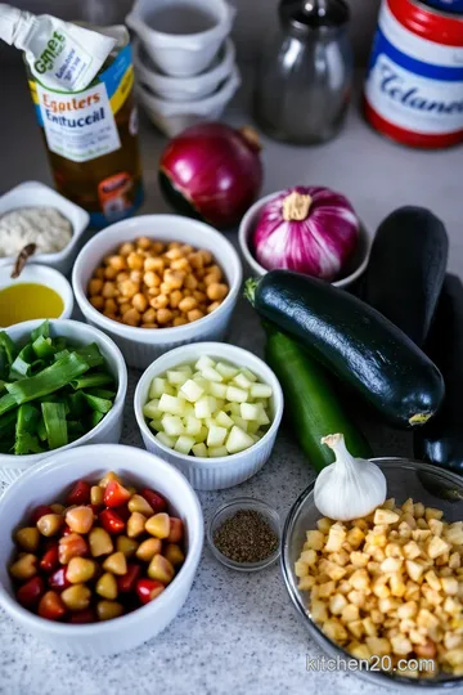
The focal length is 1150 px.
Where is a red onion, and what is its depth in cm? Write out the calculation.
Pixel: (212, 173)
Edge pixels: (160, 182), (260, 164)
Apparent size = sqrt((260 - 160)**2 + (182 - 164)**2) = 102 px
Real size ~ 8.2 cm
Depth = focal length * real size / apparent size = 1150 * 8.2 / 102 = 92.5 cm
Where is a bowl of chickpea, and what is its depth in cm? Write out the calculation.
Pixel: (157, 285)
Edge pixels: (73, 290), (241, 279)
Apparent size = sqrt((241 - 73)**2 + (290 - 279)**2) = 168 px
Real size ~ 12.8 cm
Depth = focal length * real size / apparent size = 1150 * 12.8 / 168 = 87.6 cm
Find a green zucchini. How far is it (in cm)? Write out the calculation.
Pixel: (351, 345)
Edge pixels: (261, 278), (436, 407)
Apparent size = sqrt((436 - 261)**2 + (407 - 278)**2) = 217 px
Real size ~ 15.0 cm
Depth = focal length * real size / apparent size = 1150 * 15.0 / 217 = 79.5 cm
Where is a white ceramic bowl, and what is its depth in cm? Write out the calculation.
Pixel: (158, 337)
Edge pixels: (77, 303), (241, 267)
Apparent size = sqrt((241 - 77)**2 + (303 - 267)**2) = 168 px
Real size ~ 12.9 cm
Depth = focal length * real size / apparent size = 1150 * 12.9 / 168 = 88.3 cm
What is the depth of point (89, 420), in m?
0.804
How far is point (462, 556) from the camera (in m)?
0.745
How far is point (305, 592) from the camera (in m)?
0.731
